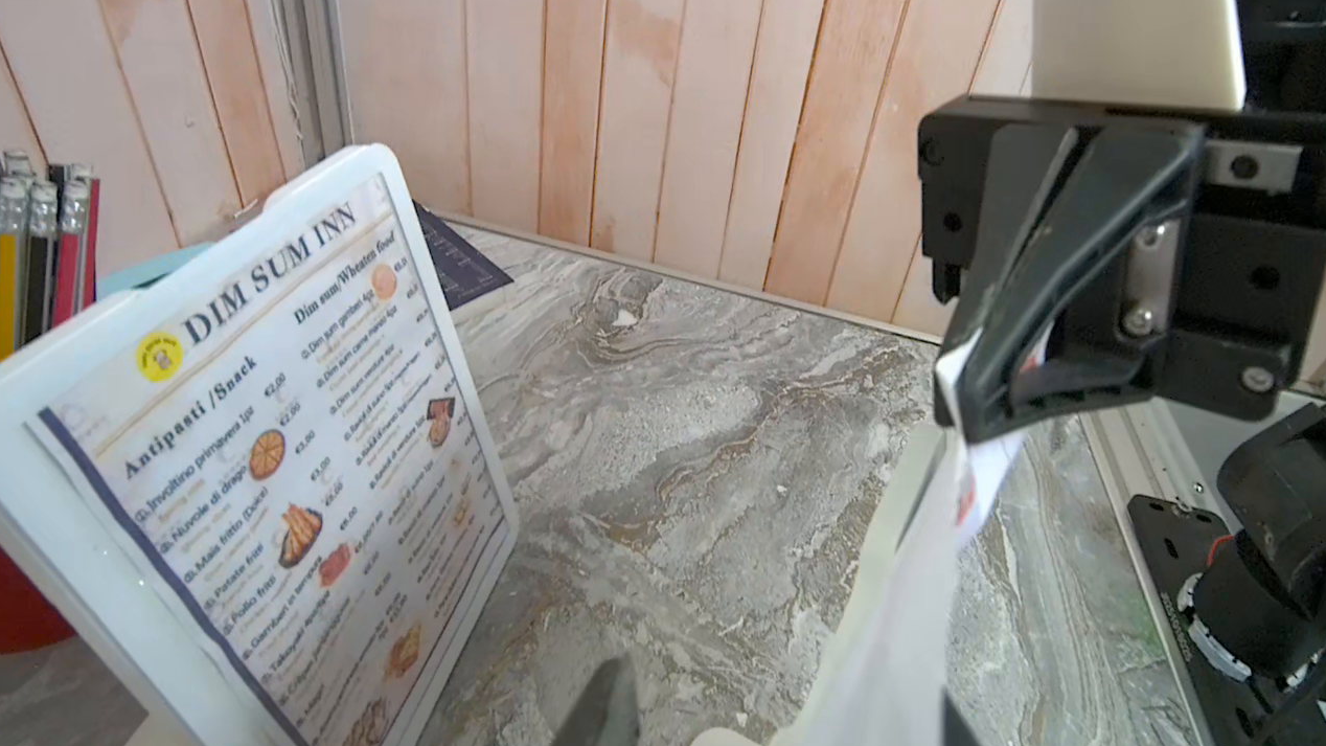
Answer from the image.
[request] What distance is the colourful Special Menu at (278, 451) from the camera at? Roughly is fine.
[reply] 24 centimeters
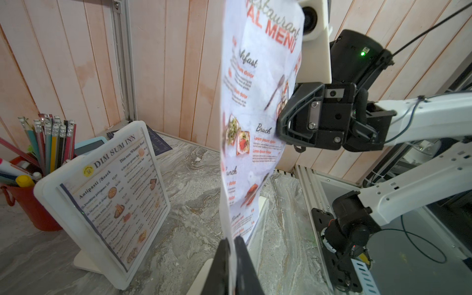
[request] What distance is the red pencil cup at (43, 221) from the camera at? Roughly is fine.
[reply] 30 centimeters
